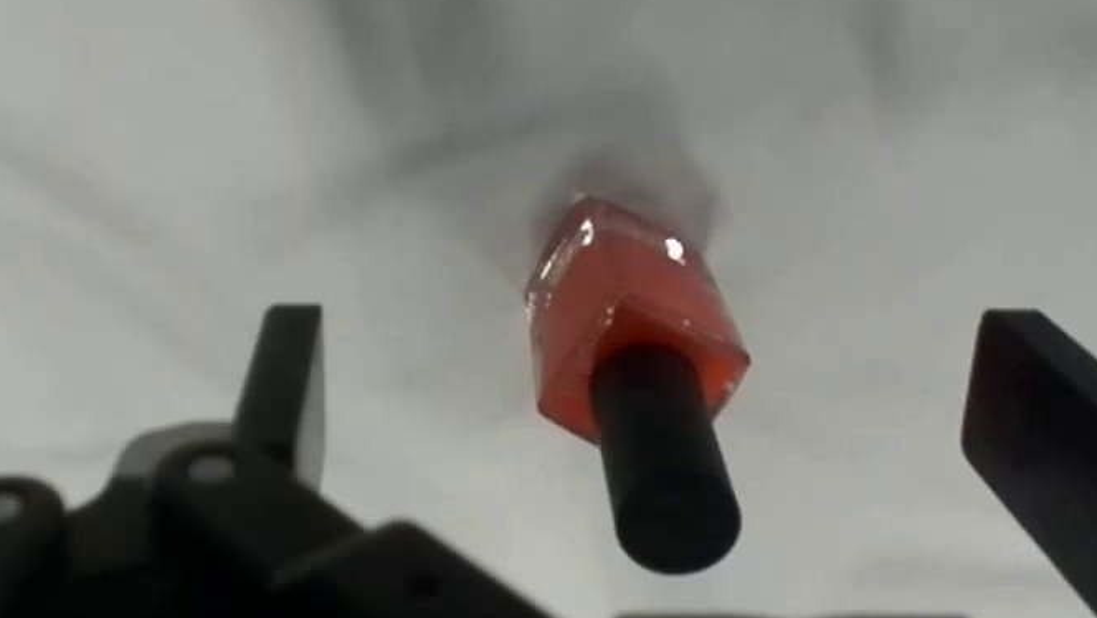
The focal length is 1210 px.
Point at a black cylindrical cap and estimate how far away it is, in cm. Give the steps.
Position in the image: (669, 484)
Endpoints: (606, 471), (719, 448)
Size in pixels = √((719 - 606)² + (471 - 448)²) = 115 px
Actual size ≈ 1.7 cm
Depth = focal length × actual size / size in pixels = 1210 × 1.7 / 115 = 17.9 cm
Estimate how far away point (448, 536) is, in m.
0.262
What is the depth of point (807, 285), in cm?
23.7
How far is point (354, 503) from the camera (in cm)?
25.9
